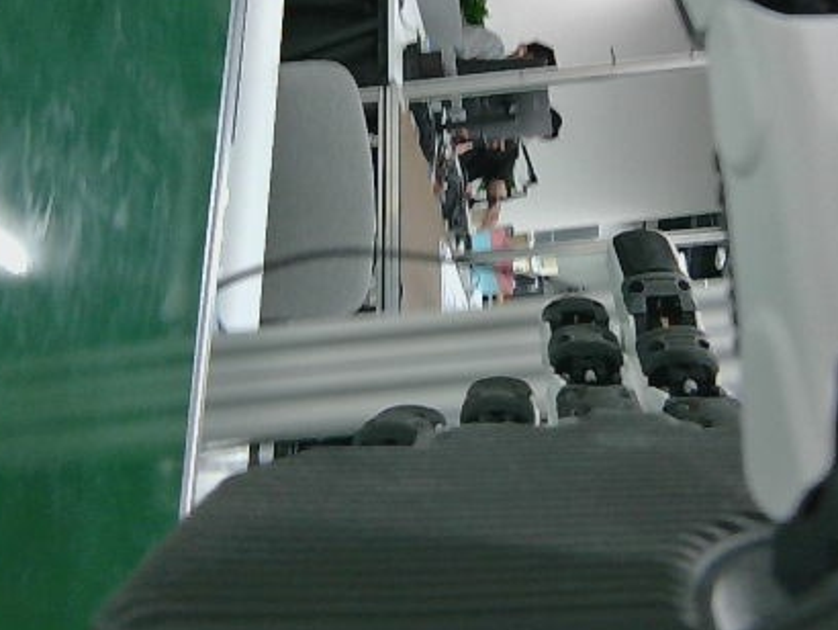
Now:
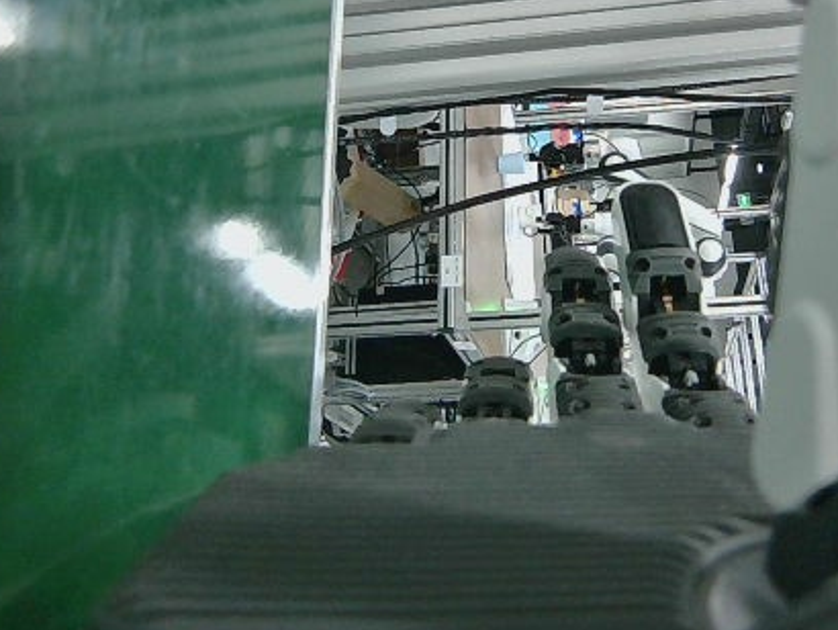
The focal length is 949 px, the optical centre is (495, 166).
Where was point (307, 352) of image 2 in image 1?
out of view
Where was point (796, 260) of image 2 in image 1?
on the gripper
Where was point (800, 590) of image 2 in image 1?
on the gripper
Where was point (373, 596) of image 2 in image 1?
on the gripper
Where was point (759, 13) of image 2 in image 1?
hidden
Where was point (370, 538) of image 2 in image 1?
on the gripper
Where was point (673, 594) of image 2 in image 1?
on the gripper
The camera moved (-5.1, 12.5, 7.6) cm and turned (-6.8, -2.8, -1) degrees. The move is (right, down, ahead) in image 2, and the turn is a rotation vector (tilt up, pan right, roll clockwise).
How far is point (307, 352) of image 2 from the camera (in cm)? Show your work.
In image 1: out of view, so can't triangulate
Depth by eye ≈ 27.9 cm
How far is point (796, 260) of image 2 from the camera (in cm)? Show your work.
In image 1: it moves with the camera, so can't triangulate
Depth by eye ≈ 7.2 cm
